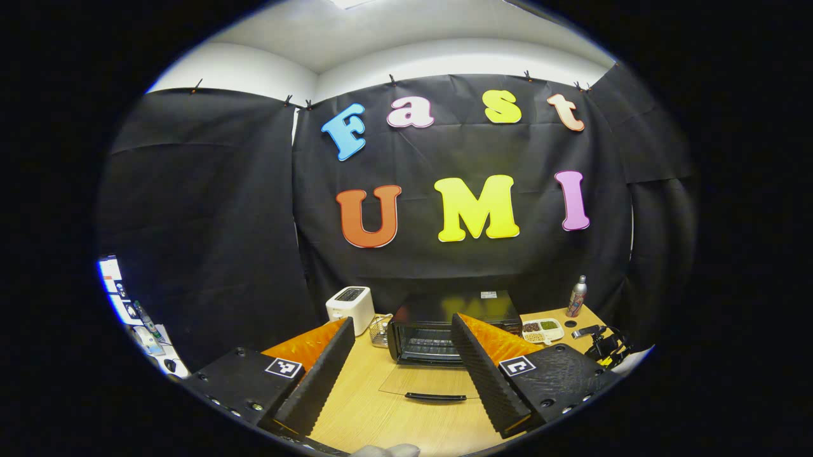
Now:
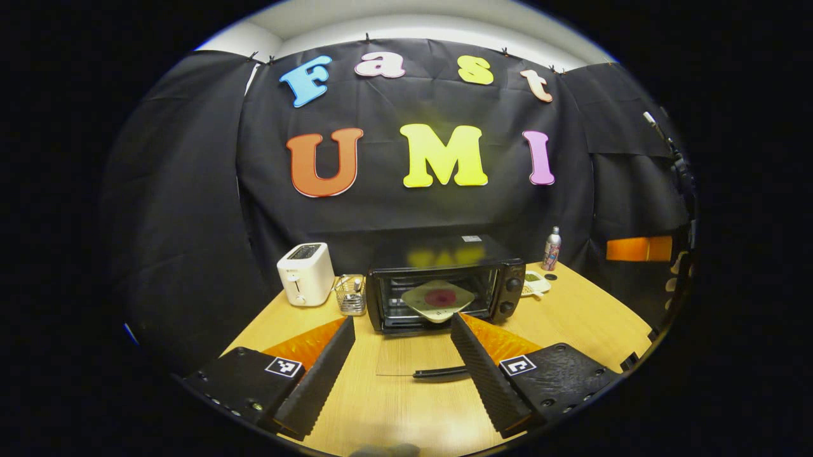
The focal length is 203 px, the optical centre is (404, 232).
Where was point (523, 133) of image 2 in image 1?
[556, 175]
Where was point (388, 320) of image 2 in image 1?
[404, 354]
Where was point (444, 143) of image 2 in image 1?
[476, 196]
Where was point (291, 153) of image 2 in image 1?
[340, 207]
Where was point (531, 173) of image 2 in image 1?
[564, 219]
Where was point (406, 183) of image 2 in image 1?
[441, 237]
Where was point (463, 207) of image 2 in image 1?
[494, 259]
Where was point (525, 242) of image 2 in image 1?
[556, 288]
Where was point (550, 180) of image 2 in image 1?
[584, 224]
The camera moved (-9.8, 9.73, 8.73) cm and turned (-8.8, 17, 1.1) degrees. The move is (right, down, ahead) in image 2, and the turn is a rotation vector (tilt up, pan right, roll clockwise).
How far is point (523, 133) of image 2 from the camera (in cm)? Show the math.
Same point in image 1: (556, 175)
Lens distortion: too large to triangulate
Estimated depth ≈ 68.4 cm
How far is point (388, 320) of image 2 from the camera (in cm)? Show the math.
Same point in image 1: (404, 354)
Lens distortion: too large to triangulate
Estimated depth ≈ 40.6 cm
